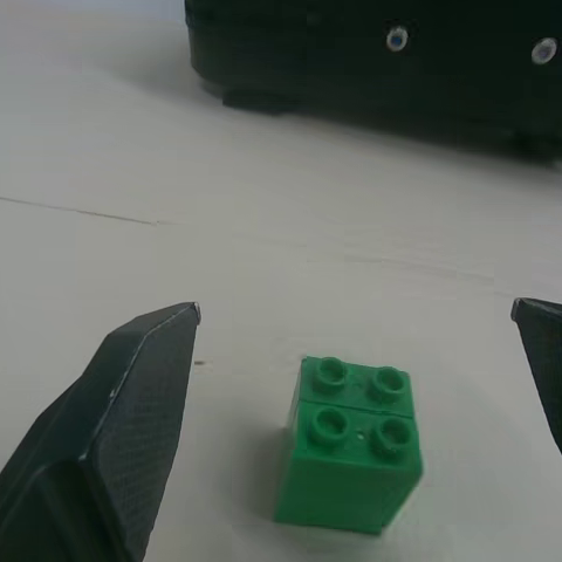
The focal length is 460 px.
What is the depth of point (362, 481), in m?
0.110
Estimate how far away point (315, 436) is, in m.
0.106
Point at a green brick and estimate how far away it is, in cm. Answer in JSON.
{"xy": [351, 446], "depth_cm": 10.8}
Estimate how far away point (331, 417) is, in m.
0.112
